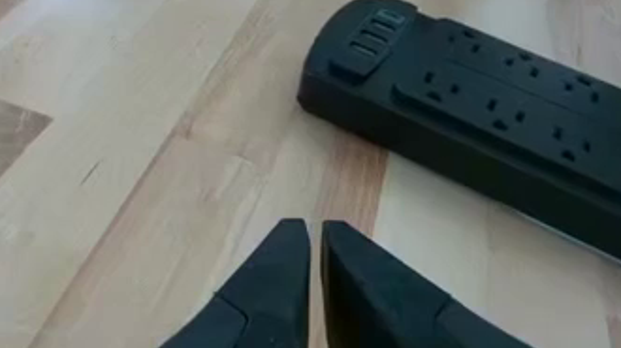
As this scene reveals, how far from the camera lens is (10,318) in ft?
0.62

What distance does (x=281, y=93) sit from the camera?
302mm

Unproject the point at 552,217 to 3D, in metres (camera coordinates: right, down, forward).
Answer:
(0.104, 0.018, 0.274)

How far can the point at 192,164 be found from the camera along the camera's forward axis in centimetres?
25.3

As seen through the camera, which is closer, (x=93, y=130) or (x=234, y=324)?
(x=234, y=324)

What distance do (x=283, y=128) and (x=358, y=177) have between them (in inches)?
1.65

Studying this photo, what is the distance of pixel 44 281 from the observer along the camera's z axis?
0.20m

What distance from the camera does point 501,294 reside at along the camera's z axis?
0.800 feet

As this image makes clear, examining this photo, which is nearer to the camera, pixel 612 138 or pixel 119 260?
pixel 119 260

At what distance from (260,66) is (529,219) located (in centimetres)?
14.8

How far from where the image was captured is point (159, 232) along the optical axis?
0.23 meters

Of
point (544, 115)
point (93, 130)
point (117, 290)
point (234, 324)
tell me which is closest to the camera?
point (234, 324)

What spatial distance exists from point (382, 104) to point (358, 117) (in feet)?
0.04

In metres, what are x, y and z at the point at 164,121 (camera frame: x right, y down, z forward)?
(-0.066, -0.024, 0.268)

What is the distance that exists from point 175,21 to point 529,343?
230mm

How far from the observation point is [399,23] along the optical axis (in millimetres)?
320

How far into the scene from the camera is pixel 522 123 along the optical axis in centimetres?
28.2

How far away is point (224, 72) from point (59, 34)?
0.280 feet

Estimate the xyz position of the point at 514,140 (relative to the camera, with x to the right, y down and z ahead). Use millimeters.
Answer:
(88, -15, 272)

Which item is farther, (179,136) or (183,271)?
(179,136)

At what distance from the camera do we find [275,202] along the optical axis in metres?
0.25

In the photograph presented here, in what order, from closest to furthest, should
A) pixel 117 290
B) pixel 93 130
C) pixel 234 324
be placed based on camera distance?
pixel 234 324, pixel 117 290, pixel 93 130

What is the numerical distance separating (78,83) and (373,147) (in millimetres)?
140
